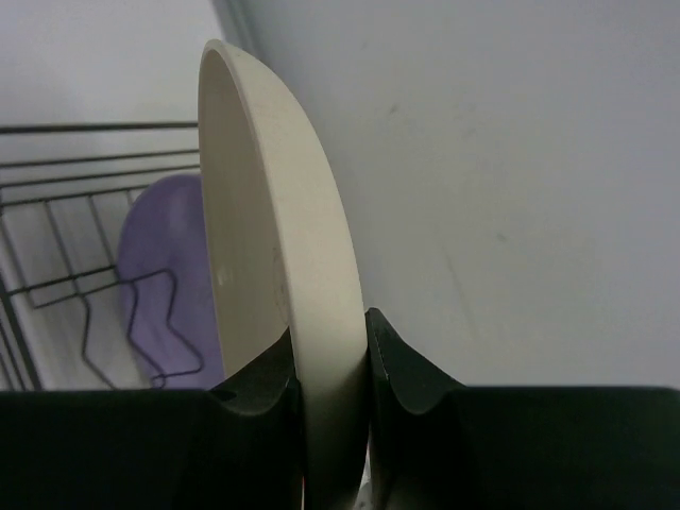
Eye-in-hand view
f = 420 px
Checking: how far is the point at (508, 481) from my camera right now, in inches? 1.3 inches.
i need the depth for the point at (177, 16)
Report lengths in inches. 17.4 inches.
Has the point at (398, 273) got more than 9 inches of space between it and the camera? Yep.
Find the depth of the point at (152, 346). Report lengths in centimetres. 35.9 centimetres.
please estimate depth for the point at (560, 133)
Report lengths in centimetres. 36.9 centimetres.
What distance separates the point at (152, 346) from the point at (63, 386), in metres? 0.068 metres.
